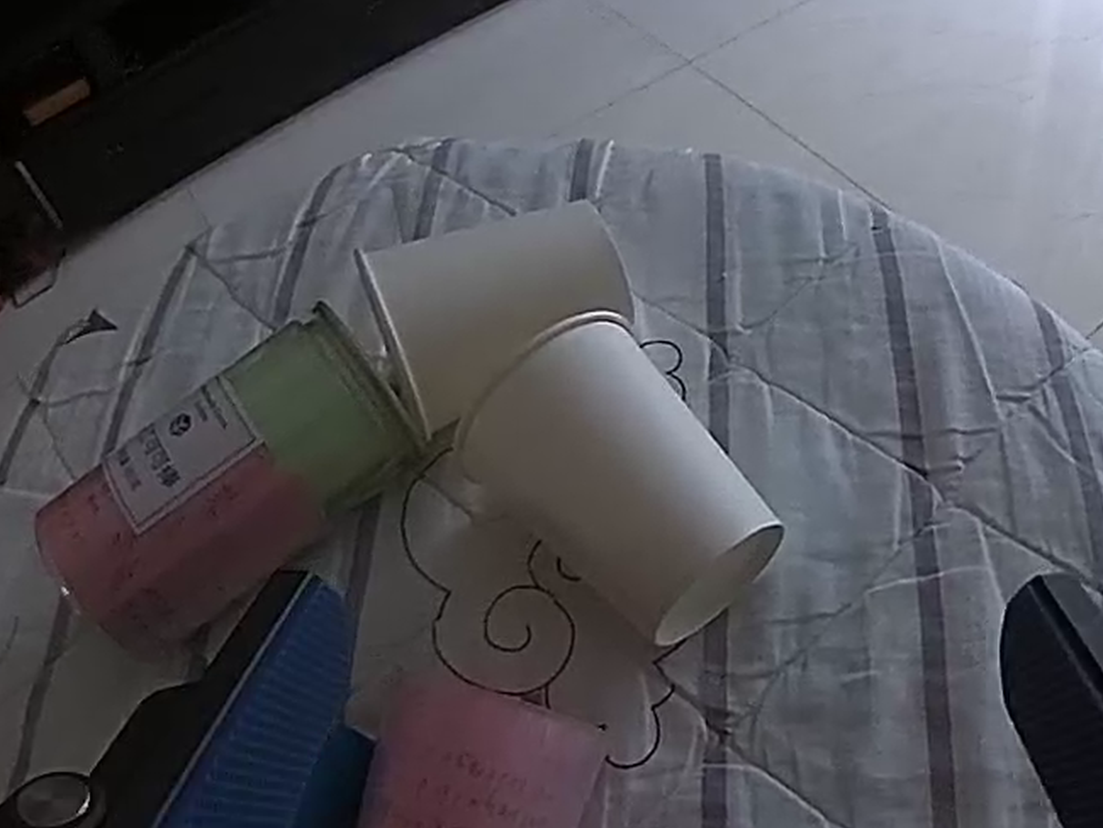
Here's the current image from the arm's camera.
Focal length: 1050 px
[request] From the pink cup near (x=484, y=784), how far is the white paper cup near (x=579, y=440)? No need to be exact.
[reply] Looks like 11 centimetres.
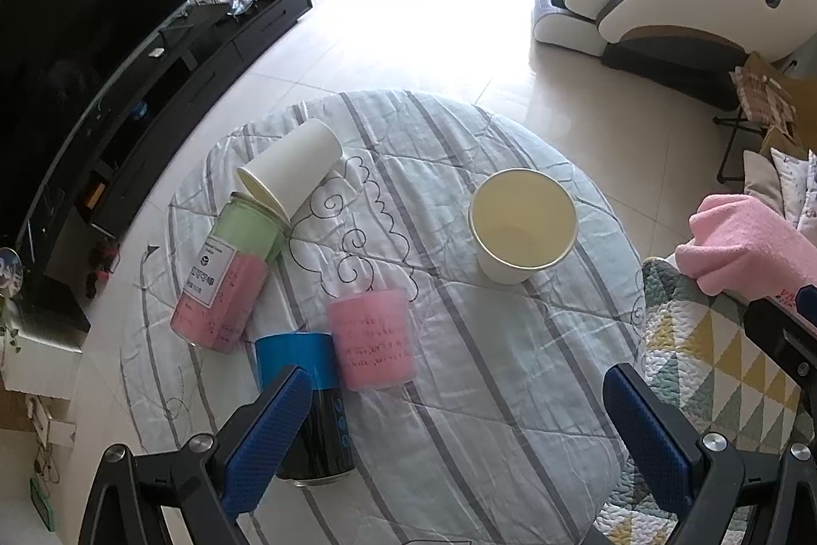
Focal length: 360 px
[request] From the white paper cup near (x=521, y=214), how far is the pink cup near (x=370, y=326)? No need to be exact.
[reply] Looks like 13 centimetres.
